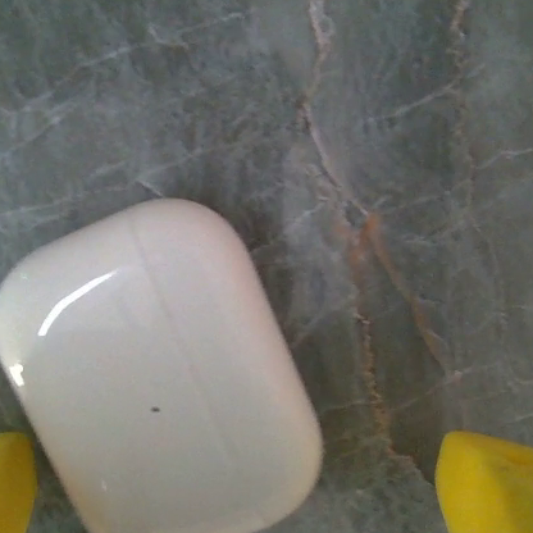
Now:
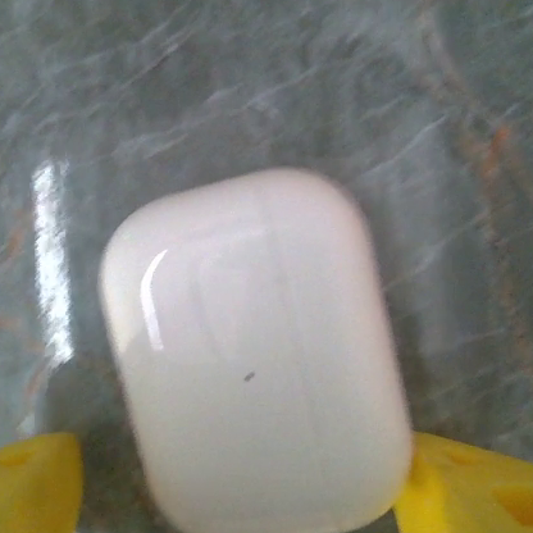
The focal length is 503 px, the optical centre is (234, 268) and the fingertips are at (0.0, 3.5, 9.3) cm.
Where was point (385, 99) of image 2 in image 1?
[267, 184]
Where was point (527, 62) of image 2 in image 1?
[396, 158]
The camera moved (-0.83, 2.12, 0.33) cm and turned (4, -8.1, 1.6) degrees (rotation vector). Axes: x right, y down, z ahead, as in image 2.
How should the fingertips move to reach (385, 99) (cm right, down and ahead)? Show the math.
Same point in image 1: (267, 184)
Lens distortion: small
Without the rotation = (267, 184) rotated by (-4, 8.1, -1.6) degrees = (337, 217)
Shift in y = 217 - 99 = 118 px
Pixels from centre = 217 - 268 = -51 px
Depth = (focal length × move down - pixels from centre × move ahead) / shift = (503 × 2.12 - (-51) × 0.33) / 118 = (1066.36 - (-16.83)) / 118 = 1083.19 / 118 = 9.2 cm
Right of the camera = (x - centre x) × depth / focal length = (385 - 234) × 9.2 / 503 = 2.8 cm
Down from the camera = (y - centre y) × depth / focal length = (99 - 268) × 9.2 / 503 = -3.1 cm
From the fingertips = (right, down, depth) - fingertips = (2.8, -3.1, 9.2) - (0.0, 3.5, 9.3) = (2.8, -6.6, -0.1) cm
Between the fingers? no
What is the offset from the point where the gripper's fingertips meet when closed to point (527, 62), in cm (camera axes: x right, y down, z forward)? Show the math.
Same point in image 1: (396, 158)
Lens distortion: small
Without the rotation = (396, 158) rotated by (-4, 8.1, -1.6) degrees = (473, 183)
Shift in y = 183 - 62 = 121 px
Pixels from centre = 183 - 268 = -85 px
Depth = (focal length × move down - pixels from centre × move ahead) / shift = (503 × 2.12 - (-85) × 0.33) / 121 = (1066.36 - (-28.05)) / 121 = 1094.41 / 121 = 9.0 cm
Right of the camera = (x - centre x) × depth / focal length = (527 - 234) × 9.0 / 503 = 5.2 cm
Down from the camera = (y - centre y) × depth / focal length = (62 - 268) × 9.0 / 503 = -3.7 cm
From the fingertips = (right, down, depth) - fingertips = (5.2, -3.7, 9.0) - (0.0, 3.5, 9.3) = (5.2, -7.2, -0.3) cm
Between the fingers? no
